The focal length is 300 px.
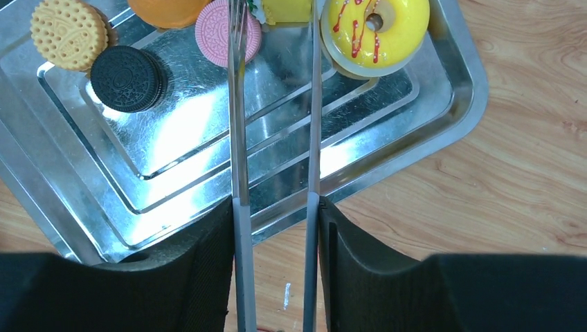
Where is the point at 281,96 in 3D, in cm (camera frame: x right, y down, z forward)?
(-0.7, -5.0, 22.1)

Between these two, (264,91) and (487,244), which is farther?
(487,244)

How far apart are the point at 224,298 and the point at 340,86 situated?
0.535 feet

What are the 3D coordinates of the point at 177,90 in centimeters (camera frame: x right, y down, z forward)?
(-8.4, -5.5, 22.1)

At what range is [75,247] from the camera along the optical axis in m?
0.239

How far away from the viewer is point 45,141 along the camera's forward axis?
0.228 meters

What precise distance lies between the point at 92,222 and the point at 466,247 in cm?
31.0

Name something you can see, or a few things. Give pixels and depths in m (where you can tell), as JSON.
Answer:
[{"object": "yellow pastry", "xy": [286, 8]}, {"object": "tray", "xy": [444, 104], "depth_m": 0.221}]

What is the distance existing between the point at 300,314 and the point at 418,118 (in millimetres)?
191

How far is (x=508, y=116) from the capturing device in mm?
224

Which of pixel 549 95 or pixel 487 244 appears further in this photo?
pixel 487 244

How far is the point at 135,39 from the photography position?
0.700 feet

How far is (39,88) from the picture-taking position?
22.0cm

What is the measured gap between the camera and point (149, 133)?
0.746 ft

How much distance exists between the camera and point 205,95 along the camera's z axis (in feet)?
0.726

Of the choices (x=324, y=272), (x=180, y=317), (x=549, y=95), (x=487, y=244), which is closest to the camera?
(x=180, y=317)

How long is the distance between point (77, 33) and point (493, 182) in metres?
0.325

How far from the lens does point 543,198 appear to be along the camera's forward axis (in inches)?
9.32
